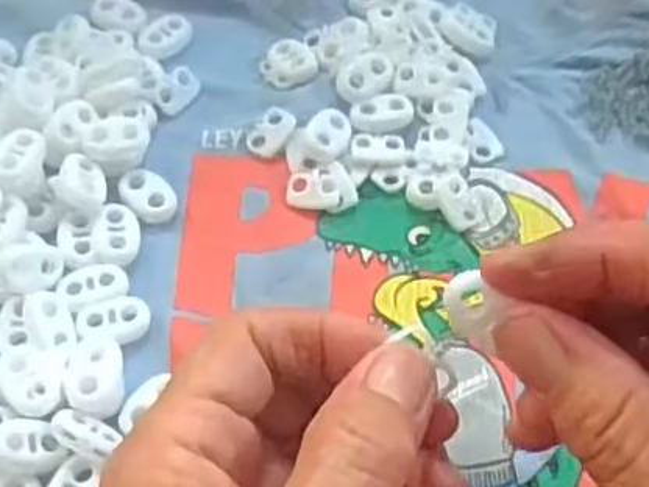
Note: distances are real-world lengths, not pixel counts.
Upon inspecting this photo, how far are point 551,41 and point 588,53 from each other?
1.5 cm

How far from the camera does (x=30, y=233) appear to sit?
0.292 metres

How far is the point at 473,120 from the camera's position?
331mm

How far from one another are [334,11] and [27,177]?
13.5cm

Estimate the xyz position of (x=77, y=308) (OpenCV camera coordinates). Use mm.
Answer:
(-76, 20, 280)

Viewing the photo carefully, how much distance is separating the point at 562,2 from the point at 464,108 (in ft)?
0.241

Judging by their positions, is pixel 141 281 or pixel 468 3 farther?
pixel 468 3

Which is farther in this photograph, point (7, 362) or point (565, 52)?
point (565, 52)

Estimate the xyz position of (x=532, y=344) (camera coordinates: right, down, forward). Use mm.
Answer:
(45, 22, 201)

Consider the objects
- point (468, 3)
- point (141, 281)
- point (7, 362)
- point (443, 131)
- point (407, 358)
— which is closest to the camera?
point (407, 358)

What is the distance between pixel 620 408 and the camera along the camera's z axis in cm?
19.0

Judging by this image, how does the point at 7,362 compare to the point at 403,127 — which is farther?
the point at 403,127

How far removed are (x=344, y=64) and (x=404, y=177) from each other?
0.158 feet

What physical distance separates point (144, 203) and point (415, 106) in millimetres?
101

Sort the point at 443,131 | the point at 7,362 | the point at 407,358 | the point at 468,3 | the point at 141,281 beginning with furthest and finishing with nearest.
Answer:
the point at 468,3 → the point at 443,131 → the point at 141,281 → the point at 7,362 → the point at 407,358

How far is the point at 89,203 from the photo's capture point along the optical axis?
0.295 m

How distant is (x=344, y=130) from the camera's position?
1.049 ft

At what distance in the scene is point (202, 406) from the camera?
0.204m

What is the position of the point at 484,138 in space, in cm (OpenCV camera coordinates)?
(5.6, -3.7, 32.7)

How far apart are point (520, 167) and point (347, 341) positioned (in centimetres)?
13.2

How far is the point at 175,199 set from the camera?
0.307 m

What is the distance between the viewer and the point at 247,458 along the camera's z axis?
20.9cm

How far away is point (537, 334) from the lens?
0.659 ft
